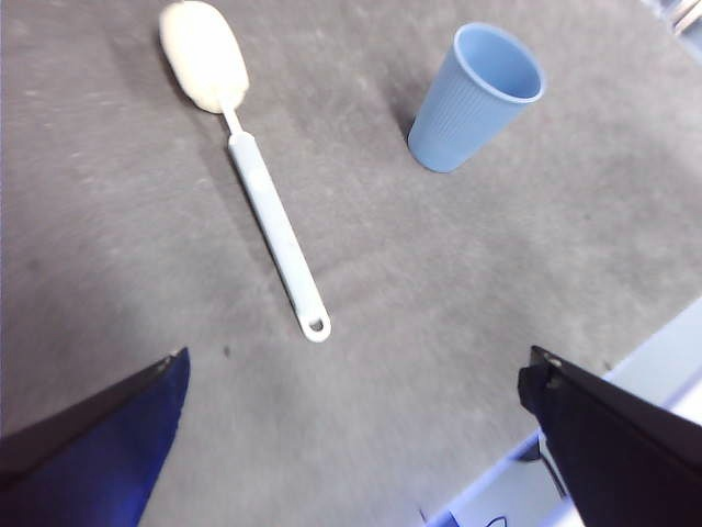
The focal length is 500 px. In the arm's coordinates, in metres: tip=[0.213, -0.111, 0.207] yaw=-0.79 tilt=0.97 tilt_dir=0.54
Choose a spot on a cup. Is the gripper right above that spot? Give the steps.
Cup: pixel (498, 65)
Spot straight below the gripper: (244, 497)
Offset right in the image: about 0.163 m
Offset up in the image: about 0.335 m
Image right, in the arm's axes = (cos(yaw), sin(yaw)) = (cos(-0.79), sin(-0.79)) = (0.704, -0.710)
Image up, in the arm's axes = (-sin(yaw), cos(yaw)) = (0.710, 0.704)
Move = offset right * image right + offset up * image up = 0.163 * (0.704, -0.710) + 0.335 * (0.710, 0.704) = (0.353, 0.120) m
New position = tip + move = (0.213, -0.111) + (0.353, 0.120) = (0.566, 0.009) m
Distance to move = sqrt(0.353^2 + 0.120^2) = 0.373 m
Lined up (within 0.02 m)? 0.373 >= 0.02, so no
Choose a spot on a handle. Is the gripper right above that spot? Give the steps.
Handle: pixel (291, 262)
Spot straight below the gripper: (244, 497)
Offset right in the image: about 0.011 m
Offset up in the image: about 0.146 m
Image right, in the arm's axes = (cos(yaw), sin(yaw)) = (cos(-0.79), sin(-0.79)) = (0.704, -0.710)
Image up, in the arm's axes = (-sin(yaw), cos(yaw)) = (0.710, 0.704)
Move = offset right * image right + offset up * image up = 0.011 * (0.704, -0.710) + 0.146 * (0.710, 0.704) = (0.111, 0.095) m
New position = tip + move = (0.213, -0.111) + (0.111, 0.095) = (0.324, -0.016) m
Distance to move = sqrt(0.111^2 + 0.095^2) = 0.146 m
Lined up (within 0.02 m)? 0.146 >= 0.02, so no
